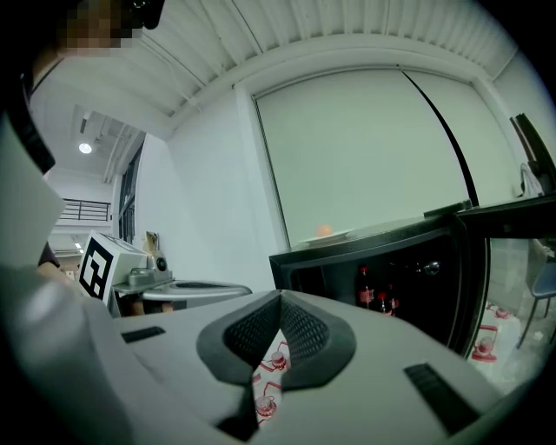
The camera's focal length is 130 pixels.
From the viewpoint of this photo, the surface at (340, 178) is eighty-one centimetres away.
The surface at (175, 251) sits one hundred ten centimetres from the camera.
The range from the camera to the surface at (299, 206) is eighty-eight centimetres.
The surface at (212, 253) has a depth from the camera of ninety-two centimetres.
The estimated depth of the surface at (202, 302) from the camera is ten centimetres.
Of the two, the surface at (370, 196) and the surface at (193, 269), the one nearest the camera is the surface at (370, 196).
